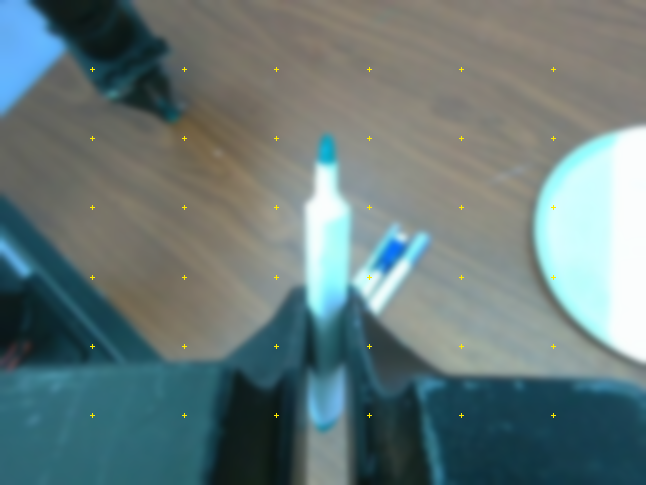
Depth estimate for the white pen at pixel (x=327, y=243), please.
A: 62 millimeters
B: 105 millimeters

B

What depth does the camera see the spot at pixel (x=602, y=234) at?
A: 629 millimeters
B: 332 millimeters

B

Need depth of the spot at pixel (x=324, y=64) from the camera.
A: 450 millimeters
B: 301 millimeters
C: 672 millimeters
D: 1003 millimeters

A

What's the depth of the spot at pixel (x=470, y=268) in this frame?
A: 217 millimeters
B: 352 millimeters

B

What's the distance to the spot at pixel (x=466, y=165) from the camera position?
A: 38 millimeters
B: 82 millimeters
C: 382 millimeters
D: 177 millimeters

C

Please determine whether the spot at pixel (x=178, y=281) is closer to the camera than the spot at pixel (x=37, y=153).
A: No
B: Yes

B

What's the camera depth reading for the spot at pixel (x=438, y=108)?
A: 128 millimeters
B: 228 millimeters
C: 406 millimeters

C

